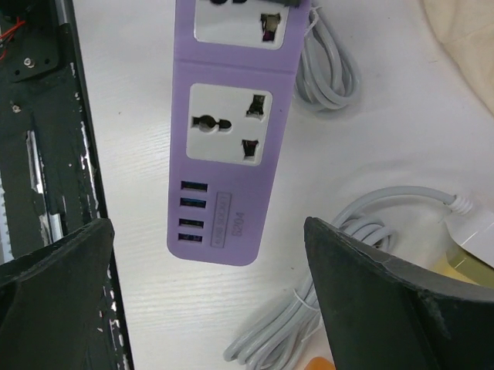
[request] distance gripper fingertips→the cream cloth at pixel (485, 28)?
[A] 1.01 metres [B] 1.97 metres [C] 0.27 metres [D] 0.52 metres
[reply] [C]
